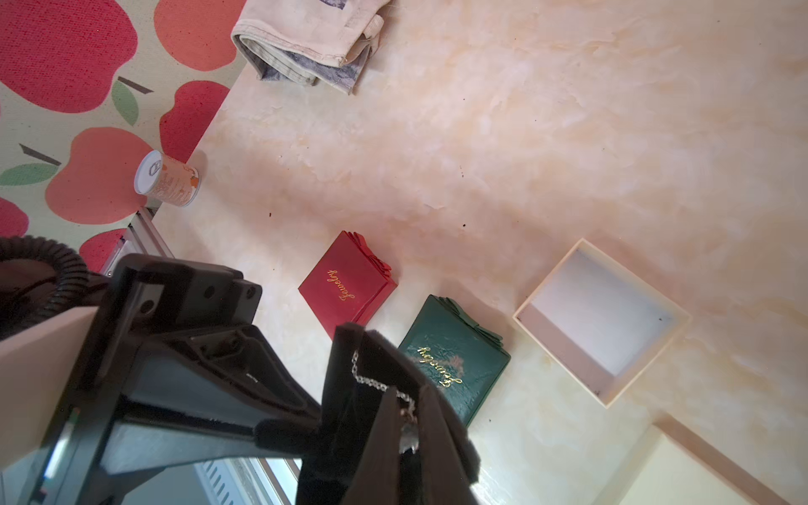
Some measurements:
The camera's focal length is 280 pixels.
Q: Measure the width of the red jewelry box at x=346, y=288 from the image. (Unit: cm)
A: Around 8.5 cm across.
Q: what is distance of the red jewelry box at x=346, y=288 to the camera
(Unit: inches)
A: Maybe 11.8 in.
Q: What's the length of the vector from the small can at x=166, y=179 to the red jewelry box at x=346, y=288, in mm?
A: Approximately 404 mm.
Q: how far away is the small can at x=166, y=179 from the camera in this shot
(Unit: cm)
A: Somewhere near 47.1 cm.
